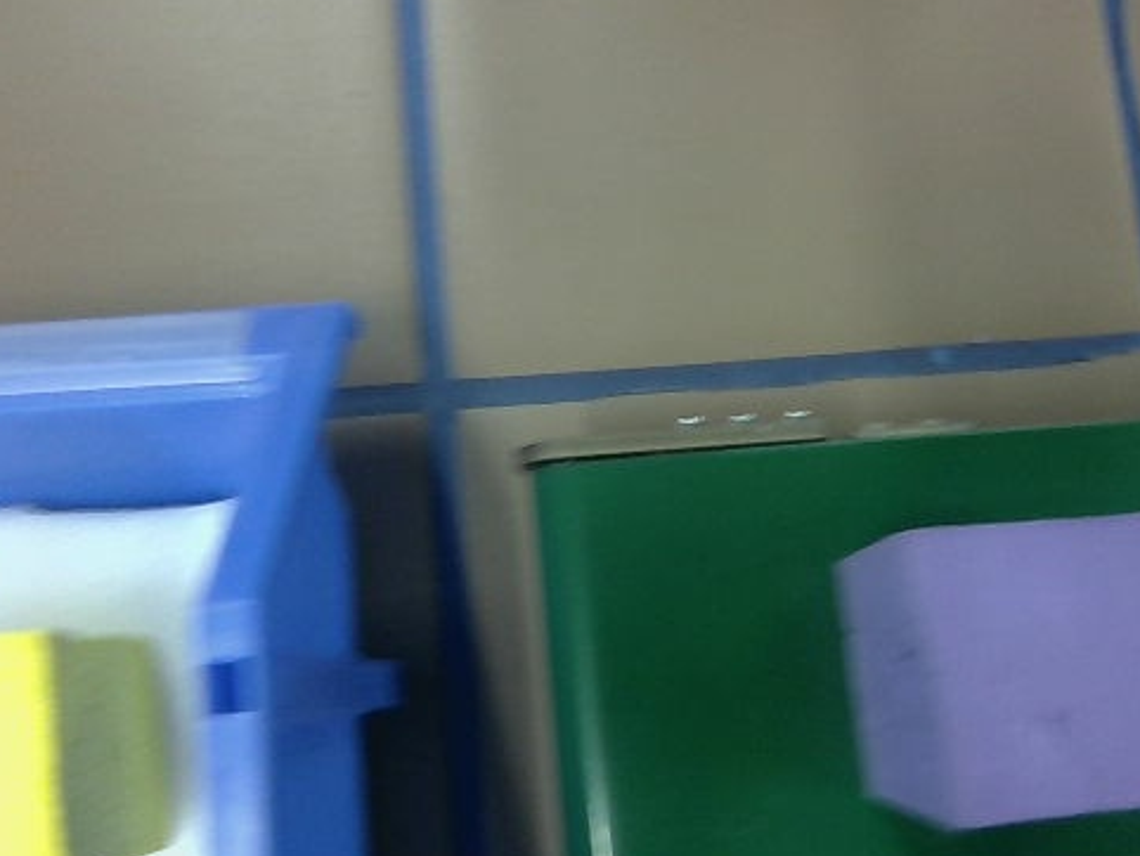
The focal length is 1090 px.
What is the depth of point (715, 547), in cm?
27.8
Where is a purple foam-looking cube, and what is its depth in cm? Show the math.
Position in the image: (1030, 677)
Edges: (1018, 524), (1051, 816)
Size in pixels = sqrt((1051 - 1018)**2 + (816 - 524)**2) = 294 px
Actual size ~ 6.4 cm
Depth = focal length * actual size / size in pixels = 1090 * 6.4 / 294 = 23.7 cm
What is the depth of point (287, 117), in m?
0.360
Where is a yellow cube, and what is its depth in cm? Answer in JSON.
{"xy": [31, 734], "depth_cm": 24.6}
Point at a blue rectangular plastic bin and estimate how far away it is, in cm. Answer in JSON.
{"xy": [185, 410], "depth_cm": 28.3}
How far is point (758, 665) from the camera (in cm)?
27.3
